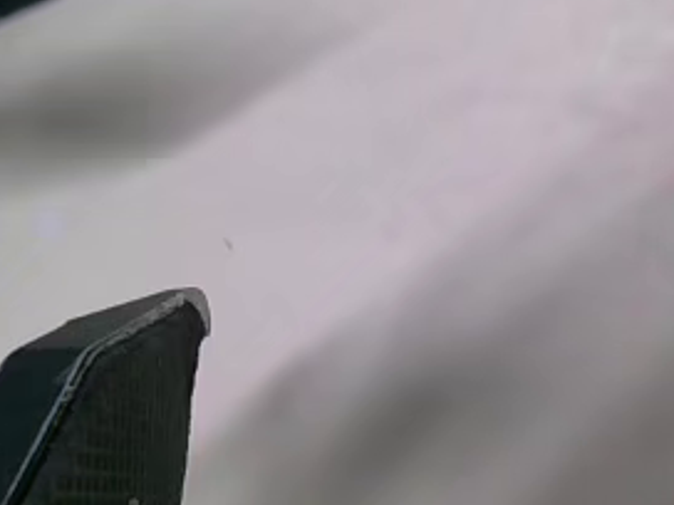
farther from lens, the point at <581, 434> or the point at <70, 243>: the point at <70, 243>
farther target (the point at <211, 75>, the point at <256, 377>): the point at <211, 75>
depth to the point at <201, 258>: 7.1 in
